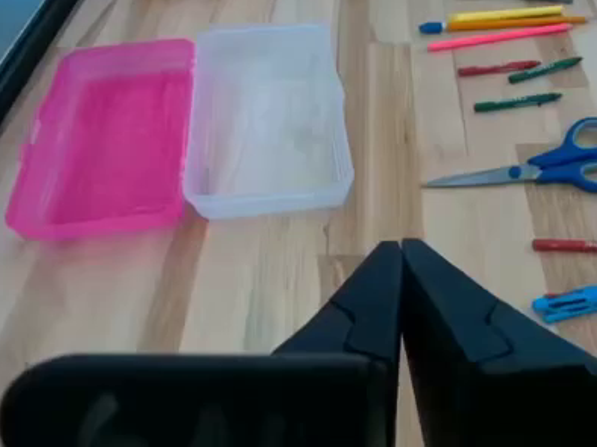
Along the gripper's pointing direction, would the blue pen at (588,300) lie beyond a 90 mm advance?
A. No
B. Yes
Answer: B
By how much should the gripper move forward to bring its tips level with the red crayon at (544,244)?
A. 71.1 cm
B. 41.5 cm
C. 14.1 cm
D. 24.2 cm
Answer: D
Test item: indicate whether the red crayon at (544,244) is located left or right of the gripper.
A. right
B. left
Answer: A
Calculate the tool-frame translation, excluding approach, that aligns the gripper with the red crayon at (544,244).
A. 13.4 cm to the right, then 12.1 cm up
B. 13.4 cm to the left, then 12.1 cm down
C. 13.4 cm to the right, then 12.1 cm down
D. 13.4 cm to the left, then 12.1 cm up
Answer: C
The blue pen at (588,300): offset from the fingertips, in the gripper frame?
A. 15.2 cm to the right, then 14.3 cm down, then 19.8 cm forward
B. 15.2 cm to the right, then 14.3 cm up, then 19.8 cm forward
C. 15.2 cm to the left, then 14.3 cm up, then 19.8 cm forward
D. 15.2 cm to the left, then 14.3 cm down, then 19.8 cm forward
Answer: A
